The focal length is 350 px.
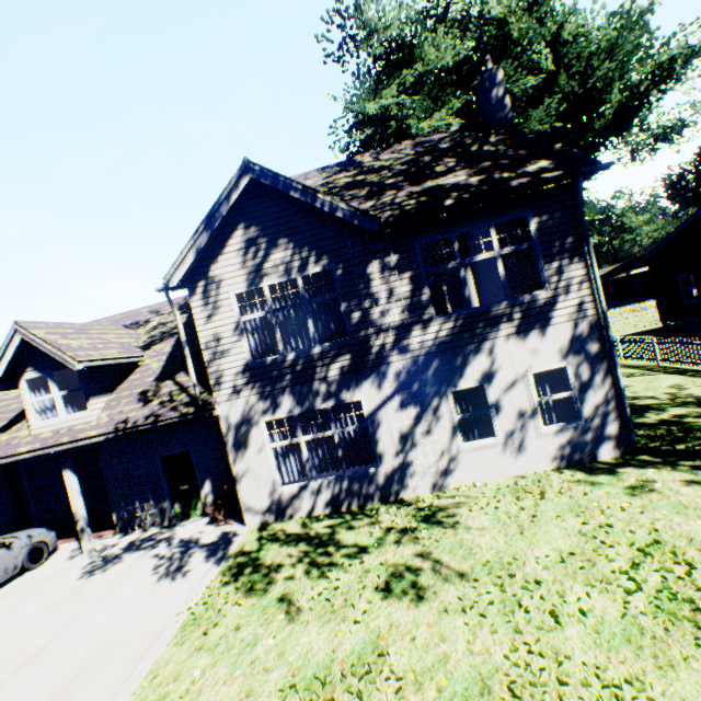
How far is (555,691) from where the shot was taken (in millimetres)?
3850

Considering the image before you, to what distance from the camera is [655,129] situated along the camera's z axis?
35469mm

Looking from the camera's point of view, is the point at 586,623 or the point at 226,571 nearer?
the point at 586,623

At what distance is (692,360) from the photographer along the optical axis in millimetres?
14141

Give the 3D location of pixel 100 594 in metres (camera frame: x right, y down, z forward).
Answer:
(-5.75, 5.60, 8.05)

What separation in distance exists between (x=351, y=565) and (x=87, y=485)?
11436 mm

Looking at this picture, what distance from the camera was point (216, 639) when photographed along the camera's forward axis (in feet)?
19.1

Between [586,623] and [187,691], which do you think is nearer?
[586,623]

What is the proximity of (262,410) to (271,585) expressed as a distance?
4.04 metres

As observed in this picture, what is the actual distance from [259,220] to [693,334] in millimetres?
24869

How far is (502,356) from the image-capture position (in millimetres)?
8781

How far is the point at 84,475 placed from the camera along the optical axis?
12891 mm

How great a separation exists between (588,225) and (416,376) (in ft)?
266

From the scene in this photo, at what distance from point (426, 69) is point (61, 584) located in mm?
40031

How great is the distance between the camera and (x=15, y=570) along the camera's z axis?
32.0 feet

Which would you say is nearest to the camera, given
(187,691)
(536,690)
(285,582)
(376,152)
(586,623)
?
(536,690)

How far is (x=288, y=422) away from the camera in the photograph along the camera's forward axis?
970 cm

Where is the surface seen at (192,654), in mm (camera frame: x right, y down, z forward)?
(-2540, 4878, 5625)

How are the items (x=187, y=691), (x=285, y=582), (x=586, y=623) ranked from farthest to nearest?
1. (x=285, y=582)
2. (x=187, y=691)
3. (x=586, y=623)

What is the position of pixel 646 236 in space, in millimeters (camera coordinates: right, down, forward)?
(57904, -22370, 68500)

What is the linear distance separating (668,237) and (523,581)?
2293cm

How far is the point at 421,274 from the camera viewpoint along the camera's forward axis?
29.2 feet

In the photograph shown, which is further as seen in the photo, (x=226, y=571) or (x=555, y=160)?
(x=555, y=160)
